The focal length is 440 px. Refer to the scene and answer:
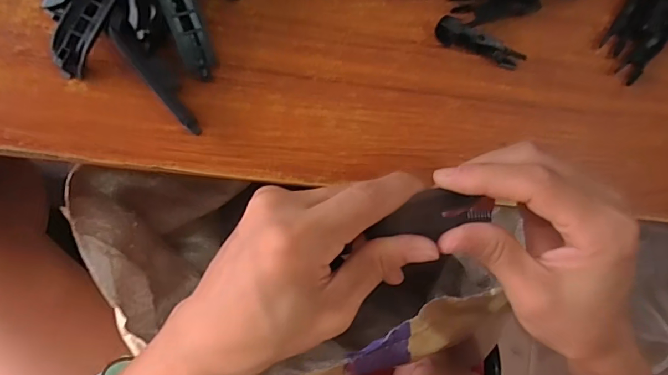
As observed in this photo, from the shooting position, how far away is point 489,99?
0.896 feet

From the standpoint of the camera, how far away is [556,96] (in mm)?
276

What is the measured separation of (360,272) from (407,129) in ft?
0.38

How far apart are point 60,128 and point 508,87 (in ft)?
0.86

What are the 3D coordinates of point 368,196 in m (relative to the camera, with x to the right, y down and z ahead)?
(0.014, 0.004, 0.180)

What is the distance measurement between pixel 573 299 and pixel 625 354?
0.06 metres

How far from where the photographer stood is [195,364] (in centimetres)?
18.7

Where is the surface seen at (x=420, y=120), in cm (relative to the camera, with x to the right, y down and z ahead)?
(5.3, -4.1, 26.9)

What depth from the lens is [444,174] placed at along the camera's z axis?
0.19 metres

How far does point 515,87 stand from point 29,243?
0.40m

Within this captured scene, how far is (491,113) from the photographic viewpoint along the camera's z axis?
0.896 feet

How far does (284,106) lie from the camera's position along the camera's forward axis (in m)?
0.27

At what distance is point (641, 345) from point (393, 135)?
0.75m

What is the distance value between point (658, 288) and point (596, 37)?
61.8 cm

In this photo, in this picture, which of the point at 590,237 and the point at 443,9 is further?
the point at 443,9

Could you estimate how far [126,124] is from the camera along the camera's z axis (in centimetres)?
26.1

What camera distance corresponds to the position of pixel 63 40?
24.5cm

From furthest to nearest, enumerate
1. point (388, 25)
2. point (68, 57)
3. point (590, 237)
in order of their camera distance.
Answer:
point (388, 25) → point (68, 57) → point (590, 237)

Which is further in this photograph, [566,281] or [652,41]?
[652,41]

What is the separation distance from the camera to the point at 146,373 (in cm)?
20.3

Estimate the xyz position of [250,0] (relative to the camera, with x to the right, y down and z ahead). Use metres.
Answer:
(-0.048, -0.109, 0.268)

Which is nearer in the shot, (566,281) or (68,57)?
(566,281)

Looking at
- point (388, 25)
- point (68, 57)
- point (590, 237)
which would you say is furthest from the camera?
point (388, 25)
